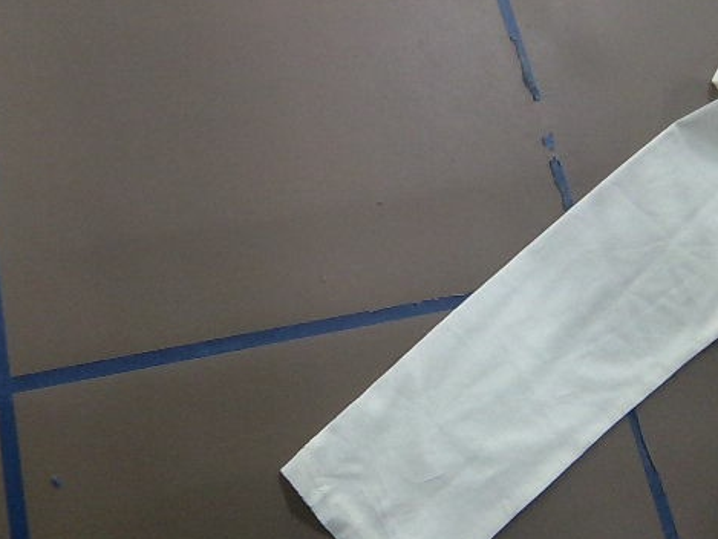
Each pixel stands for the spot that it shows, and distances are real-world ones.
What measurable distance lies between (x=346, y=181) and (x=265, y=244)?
75 millimetres

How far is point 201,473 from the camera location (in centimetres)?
42.1

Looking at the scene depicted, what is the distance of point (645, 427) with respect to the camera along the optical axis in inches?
19.57

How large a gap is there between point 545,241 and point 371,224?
13.0cm

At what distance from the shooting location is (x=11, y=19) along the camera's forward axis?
484mm

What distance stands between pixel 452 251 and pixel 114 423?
0.25m

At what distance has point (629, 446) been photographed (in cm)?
49.0

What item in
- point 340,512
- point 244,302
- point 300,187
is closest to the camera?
point 340,512

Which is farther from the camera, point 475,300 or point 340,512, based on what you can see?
point 475,300

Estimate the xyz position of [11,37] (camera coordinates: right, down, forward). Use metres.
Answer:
(-0.236, -0.157, 0.480)

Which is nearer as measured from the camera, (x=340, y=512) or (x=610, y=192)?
(x=340, y=512)

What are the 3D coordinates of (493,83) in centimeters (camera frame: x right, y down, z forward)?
(10.3, -14.2, 55.9)

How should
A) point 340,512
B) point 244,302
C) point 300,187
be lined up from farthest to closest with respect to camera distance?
point 300,187 → point 244,302 → point 340,512

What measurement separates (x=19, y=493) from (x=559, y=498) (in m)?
0.34

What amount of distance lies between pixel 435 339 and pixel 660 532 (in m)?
0.20

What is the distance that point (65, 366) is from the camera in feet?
1.38

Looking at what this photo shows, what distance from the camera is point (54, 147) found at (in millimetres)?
463

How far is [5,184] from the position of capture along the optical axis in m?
0.45

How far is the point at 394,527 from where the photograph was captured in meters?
0.43

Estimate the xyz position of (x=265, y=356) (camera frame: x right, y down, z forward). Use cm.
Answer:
(-6.0, 5.5, 45.2)

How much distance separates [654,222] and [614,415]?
15.5 centimetres

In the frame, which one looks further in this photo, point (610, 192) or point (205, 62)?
point (610, 192)

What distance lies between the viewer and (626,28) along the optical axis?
607mm
